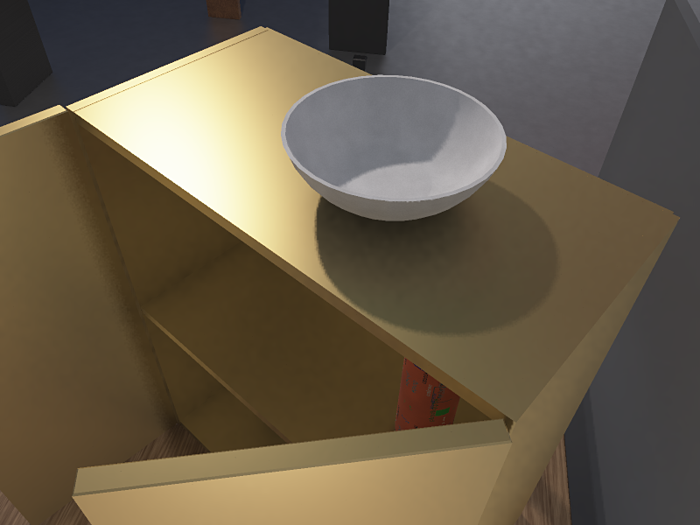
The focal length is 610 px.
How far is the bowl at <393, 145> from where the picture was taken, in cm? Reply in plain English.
Around 47.2 cm.
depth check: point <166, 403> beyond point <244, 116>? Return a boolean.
true
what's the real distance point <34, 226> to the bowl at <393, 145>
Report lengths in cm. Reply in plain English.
It comes to 33.0 cm.
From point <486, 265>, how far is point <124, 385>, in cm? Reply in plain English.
Approximately 53.1 cm.
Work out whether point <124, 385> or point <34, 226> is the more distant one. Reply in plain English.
Point <124, 385> is more distant.
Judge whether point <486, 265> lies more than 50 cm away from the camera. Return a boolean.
false
